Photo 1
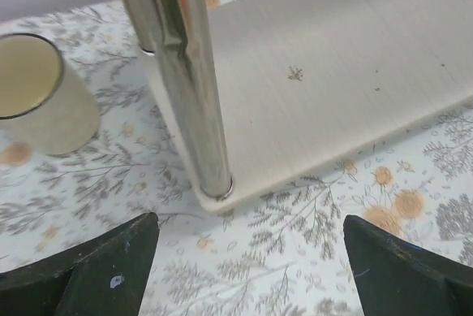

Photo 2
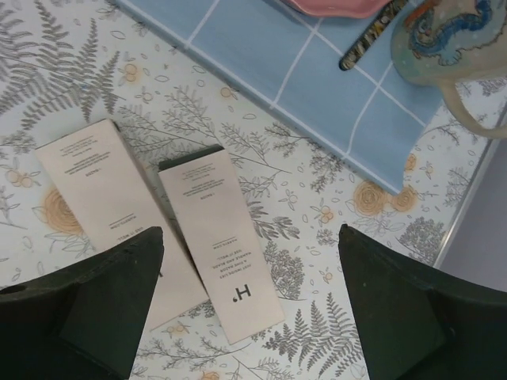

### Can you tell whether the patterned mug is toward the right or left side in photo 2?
right

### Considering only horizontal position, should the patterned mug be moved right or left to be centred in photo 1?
right

